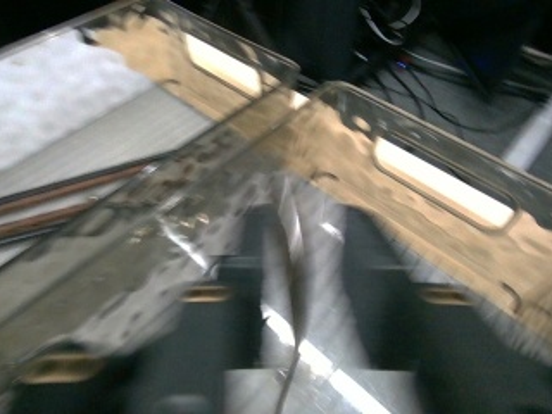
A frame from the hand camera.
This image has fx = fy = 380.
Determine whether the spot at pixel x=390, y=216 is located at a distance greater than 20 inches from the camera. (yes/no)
no
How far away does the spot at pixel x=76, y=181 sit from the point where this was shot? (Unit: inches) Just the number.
10.2
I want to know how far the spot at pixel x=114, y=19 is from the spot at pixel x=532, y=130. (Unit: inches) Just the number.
55.0
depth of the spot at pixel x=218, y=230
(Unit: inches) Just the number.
9.0
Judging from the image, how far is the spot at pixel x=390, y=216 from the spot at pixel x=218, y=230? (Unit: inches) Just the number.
4.4
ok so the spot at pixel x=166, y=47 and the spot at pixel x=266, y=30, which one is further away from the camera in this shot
spot at pixel x=266, y=30
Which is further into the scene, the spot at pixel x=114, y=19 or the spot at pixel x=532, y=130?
spot at pixel x=532, y=130
